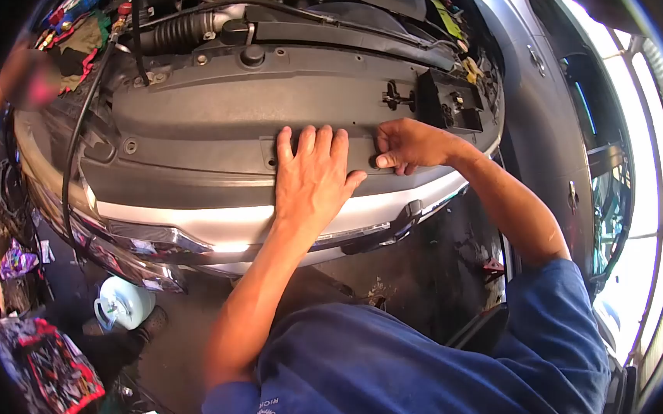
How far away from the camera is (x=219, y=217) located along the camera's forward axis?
27.5cm

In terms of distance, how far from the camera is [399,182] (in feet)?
1.460

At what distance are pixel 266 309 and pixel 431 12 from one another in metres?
0.807

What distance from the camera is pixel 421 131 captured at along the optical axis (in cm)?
30.1

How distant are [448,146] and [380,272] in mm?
1333

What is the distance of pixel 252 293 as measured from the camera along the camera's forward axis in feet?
0.831

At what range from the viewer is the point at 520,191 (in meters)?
0.238

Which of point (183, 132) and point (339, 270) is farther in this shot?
point (339, 270)

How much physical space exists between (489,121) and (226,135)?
0.709 meters

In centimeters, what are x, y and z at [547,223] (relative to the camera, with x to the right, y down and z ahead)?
(28.1, 1.9, 21.2)

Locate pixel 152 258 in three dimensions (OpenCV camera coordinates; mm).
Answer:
(-690, 190, 705)

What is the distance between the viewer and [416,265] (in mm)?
1627

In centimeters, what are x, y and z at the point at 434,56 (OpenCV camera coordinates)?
(25.9, -38.5, 47.0)

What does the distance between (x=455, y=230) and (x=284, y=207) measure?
1.909 metres

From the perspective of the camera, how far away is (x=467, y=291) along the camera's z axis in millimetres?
1851

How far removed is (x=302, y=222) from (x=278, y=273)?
6.8 centimetres

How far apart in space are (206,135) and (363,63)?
0.968ft

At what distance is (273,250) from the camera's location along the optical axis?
273 millimetres

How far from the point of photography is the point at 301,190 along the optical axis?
279mm
